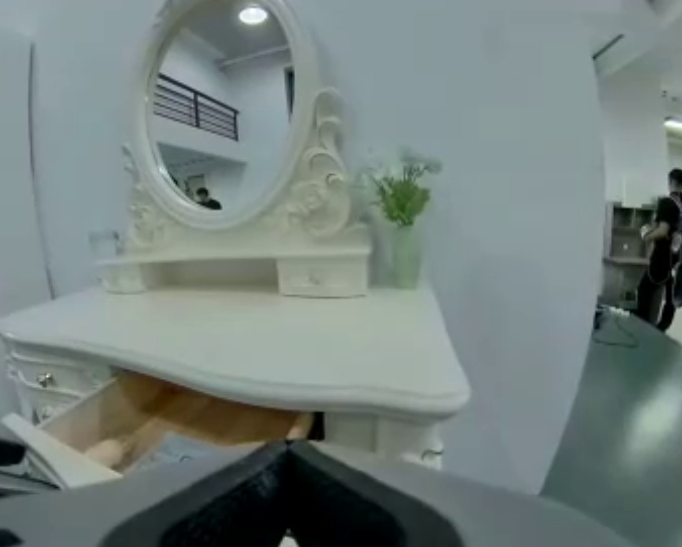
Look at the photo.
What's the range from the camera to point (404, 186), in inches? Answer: approx. 21.2 inches
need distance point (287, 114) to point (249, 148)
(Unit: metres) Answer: approx. 0.125 metres
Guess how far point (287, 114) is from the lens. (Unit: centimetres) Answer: approx. 65.8 centimetres
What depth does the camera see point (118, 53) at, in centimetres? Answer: approx. 70.0 centimetres
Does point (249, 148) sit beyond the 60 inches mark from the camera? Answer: no
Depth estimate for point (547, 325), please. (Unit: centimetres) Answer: approx. 64.8 centimetres
